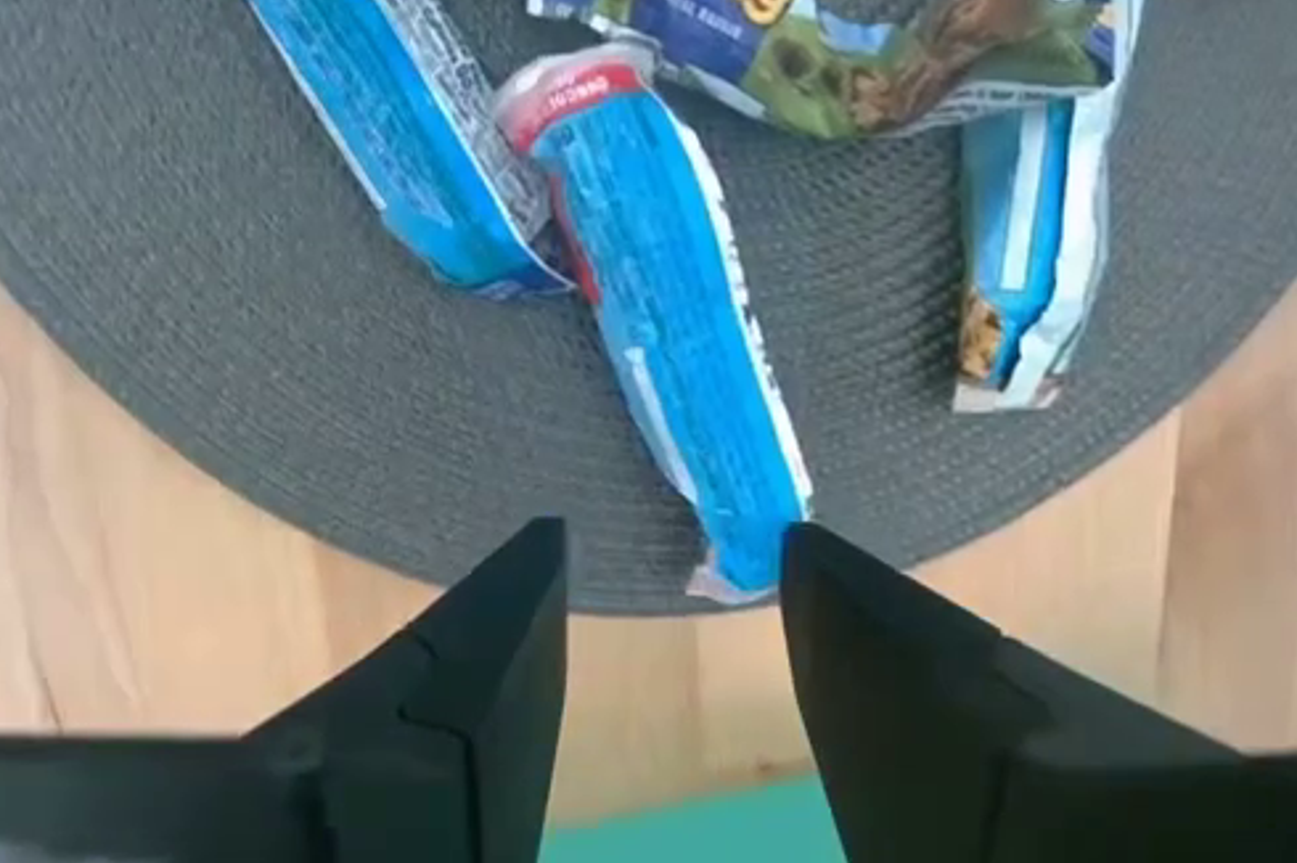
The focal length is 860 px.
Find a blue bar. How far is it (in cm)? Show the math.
Position in the image: (663, 311)
Edges: (604, 348), (748, 289)
Apparent size = √((748 - 604)² + (348 - 289)²) = 156 px
True size ≈ 3.1 cm
Depth = focal length · true size / apparent size = 860 · 3.1 / 156 = 17.1 cm
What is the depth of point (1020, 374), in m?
0.21
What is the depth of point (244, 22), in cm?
17.8
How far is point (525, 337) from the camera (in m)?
0.20
